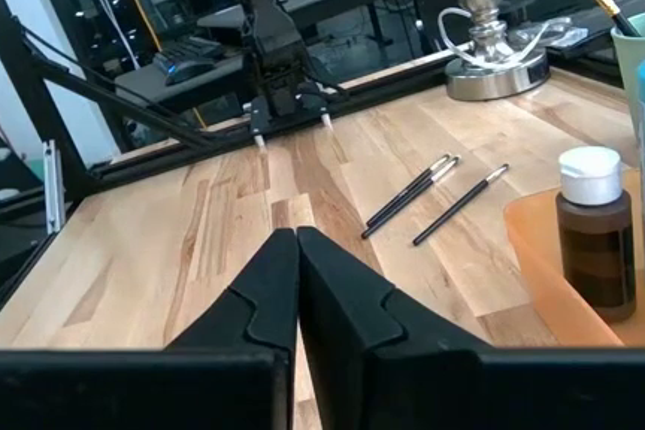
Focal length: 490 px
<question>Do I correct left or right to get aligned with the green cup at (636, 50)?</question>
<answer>Right</answer>
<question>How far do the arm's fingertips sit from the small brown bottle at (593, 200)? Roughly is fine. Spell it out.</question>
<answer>Twenty-one centimetres</answer>
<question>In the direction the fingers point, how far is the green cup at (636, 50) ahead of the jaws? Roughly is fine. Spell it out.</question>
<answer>Twenty-seven centimetres</answer>
